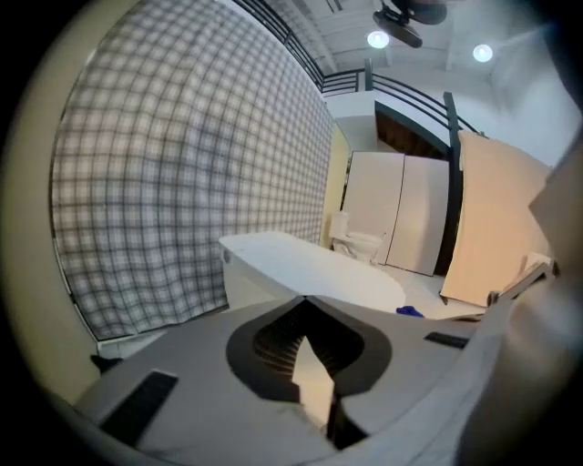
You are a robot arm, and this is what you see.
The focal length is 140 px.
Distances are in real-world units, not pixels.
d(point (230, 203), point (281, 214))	40.4 centimetres
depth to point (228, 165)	56.4 centimetres
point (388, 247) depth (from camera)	177.7 centimetres
